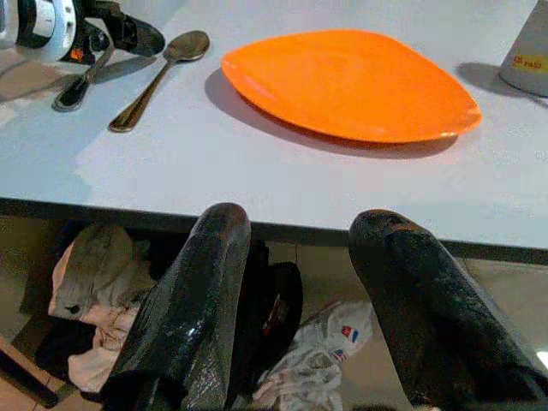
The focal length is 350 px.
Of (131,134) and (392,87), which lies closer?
(131,134)

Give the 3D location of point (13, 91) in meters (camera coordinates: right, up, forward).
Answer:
(-0.214, 0.093, 0.284)

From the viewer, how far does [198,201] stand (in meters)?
0.21

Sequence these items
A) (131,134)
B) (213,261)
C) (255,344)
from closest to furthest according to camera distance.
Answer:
(213,261) → (131,134) → (255,344)

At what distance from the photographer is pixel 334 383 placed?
2.548 feet

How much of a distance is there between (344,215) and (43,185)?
0.19m

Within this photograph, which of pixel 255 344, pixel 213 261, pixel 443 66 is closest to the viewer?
pixel 213 261

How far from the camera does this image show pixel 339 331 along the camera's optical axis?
0.88 metres

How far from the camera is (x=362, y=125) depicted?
0.28 m

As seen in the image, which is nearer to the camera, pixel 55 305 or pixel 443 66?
pixel 443 66

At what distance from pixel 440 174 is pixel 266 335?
0.62 m

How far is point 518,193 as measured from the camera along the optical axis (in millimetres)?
243

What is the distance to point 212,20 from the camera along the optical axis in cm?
44.4

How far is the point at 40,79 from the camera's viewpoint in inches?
11.83

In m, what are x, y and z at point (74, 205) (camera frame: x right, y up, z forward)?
(-0.117, -0.001, 0.203)

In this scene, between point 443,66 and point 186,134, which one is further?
point 443,66

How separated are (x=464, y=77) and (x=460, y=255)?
0.26 meters

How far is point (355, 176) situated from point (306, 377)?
67.4cm

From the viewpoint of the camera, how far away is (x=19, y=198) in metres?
0.20

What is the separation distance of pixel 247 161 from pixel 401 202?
107 mm

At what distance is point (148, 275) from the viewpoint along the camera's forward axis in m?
0.68

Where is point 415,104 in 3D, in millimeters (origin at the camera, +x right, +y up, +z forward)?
(129, 90, 315)

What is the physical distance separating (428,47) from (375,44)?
0.320ft
